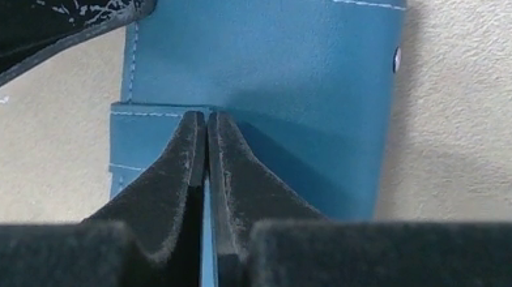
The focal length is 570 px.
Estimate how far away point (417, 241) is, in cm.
3.3
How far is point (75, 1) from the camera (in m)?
0.149
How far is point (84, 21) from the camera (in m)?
0.153
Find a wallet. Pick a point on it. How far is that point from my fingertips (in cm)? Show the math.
Where the fingertips would meet: pixel (206, 122), depth ~ 15.0 cm
Wallet: pixel (269, 51), depth ~ 15.2 cm
Forward = object depth - fingertip depth = 15.2 - 15.0 = 0.2 cm
Right of the fingertips ~ 1.7 cm
Down from the fingertips ~ -1.9 cm
Straight-line distance = sqrt(forward**2 + right**2 + down**2) = sqrt(0.2**2 + 1.7**2 + (-1.9)**2) = 2.6 cm
